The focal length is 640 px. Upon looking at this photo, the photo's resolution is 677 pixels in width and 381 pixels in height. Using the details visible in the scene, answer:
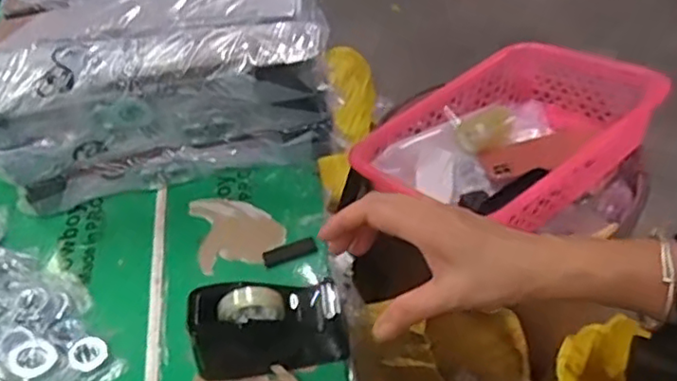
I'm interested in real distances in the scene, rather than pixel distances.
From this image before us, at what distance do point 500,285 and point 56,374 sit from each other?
1.091 ft

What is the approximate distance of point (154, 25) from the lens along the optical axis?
1.899 feet

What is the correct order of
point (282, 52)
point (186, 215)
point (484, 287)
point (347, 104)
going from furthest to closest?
point (347, 104) → point (186, 215) → point (282, 52) → point (484, 287)

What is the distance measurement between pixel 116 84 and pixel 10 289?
0.643ft

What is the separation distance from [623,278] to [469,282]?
93 millimetres

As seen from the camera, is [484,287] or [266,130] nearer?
[484,287]

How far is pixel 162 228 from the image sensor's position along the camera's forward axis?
0.590 m

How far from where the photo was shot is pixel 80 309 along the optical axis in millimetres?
533

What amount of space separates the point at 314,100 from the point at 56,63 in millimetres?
222

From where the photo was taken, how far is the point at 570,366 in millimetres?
709

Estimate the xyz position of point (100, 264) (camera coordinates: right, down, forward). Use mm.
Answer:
(-214, 67, 571)

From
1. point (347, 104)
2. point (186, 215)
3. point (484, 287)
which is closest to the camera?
point (484, 287)

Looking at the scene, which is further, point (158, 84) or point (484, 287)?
point (158, 84)

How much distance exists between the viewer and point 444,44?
2.069 meters

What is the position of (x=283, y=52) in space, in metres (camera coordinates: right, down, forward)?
(-0.046, -0.115, 0.534)

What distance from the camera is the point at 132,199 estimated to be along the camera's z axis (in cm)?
62.1

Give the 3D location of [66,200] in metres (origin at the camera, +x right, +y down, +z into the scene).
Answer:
(-0.261, 0.010, 0.610)

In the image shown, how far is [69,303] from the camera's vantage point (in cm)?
53.7

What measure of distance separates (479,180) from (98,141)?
0.488 m

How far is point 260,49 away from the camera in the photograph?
0.540 meters

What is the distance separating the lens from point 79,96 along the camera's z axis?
526 millimetres

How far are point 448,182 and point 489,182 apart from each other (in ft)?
0.203
